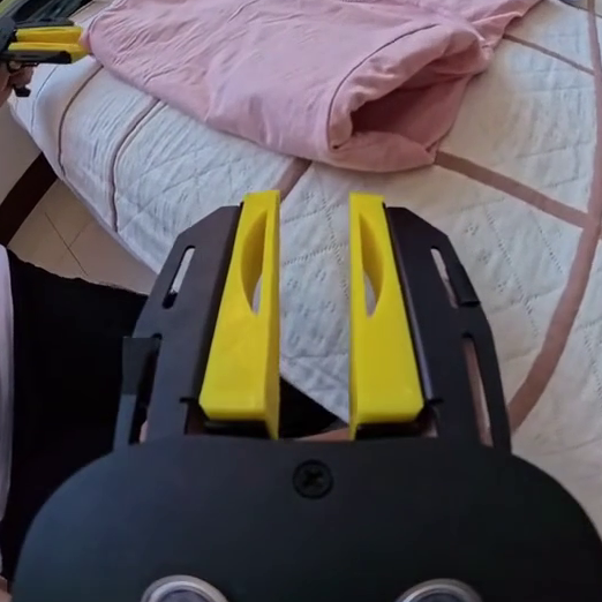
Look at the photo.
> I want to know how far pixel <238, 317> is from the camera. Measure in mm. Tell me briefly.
Relative to the camera, pixel <238, 317> sits at a depth of 78 mm.
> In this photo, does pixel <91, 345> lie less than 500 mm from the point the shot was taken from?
yes
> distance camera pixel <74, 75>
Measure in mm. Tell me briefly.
The camera sees pixel <74, 75> at a depth of 299 mm.
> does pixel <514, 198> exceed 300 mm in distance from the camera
no
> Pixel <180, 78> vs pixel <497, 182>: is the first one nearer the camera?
no
